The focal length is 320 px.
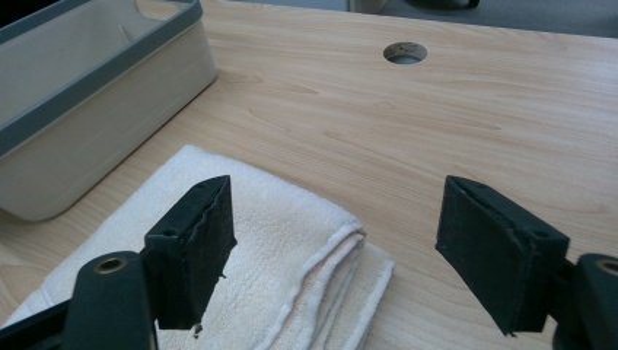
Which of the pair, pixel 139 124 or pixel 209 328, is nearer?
pixel 209 328

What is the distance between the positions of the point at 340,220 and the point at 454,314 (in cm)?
9.0

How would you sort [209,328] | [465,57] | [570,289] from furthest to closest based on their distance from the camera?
[465,57]
[209,328]
[570,289]

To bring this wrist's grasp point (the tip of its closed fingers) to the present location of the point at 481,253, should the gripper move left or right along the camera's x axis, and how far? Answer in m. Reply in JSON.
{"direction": "right", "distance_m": 0.034}

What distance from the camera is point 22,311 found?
0.597ft

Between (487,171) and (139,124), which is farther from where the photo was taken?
(139,124)

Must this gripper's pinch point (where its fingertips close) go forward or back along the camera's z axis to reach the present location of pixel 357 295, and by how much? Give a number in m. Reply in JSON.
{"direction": "forward", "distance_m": 0.059}

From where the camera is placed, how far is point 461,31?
0.39 metres

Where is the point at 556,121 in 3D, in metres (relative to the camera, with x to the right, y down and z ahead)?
(0.213, -0.045, 0.270)

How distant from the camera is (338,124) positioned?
0.30 metres

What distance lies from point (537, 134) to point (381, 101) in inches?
5.36

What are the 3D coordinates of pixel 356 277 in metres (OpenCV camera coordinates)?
(0.027, 0.058, 0.177)

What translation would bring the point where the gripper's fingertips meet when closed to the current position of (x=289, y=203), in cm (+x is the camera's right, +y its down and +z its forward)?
(-2.0, 1.0, 6.7)

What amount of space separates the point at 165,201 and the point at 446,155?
215mm

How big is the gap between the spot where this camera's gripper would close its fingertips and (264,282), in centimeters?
8.3

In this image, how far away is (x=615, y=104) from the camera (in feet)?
0.90

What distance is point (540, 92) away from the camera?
0.30 m

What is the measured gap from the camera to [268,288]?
168 millimetres

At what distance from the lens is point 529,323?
0.221 ft

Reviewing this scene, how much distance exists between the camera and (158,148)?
12.37 inches

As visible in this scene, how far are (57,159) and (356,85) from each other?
10.96 inches

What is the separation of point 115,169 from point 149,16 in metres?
0.22

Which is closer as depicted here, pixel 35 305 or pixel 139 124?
pixel 35 305

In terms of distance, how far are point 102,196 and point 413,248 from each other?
26.5 centimetres

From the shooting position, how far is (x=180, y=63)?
320 millimetres

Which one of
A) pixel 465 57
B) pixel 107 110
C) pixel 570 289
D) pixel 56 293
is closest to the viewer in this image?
pixel 570 289

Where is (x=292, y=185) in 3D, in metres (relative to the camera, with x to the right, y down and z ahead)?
(-0.010, 0.007, 0.189)
